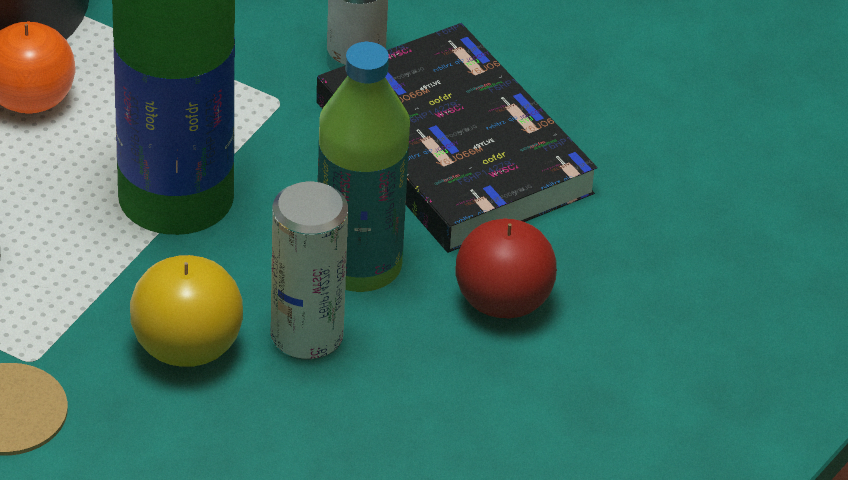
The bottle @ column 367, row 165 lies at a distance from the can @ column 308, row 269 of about 0.09 m.
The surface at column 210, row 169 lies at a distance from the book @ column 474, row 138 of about 0.22 m.
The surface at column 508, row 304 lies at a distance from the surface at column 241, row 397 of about 0.20 m.
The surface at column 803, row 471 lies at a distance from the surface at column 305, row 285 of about 0.38 m.
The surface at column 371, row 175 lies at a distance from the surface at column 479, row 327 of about 0.15 m.
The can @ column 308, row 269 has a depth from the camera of 2.26 m.
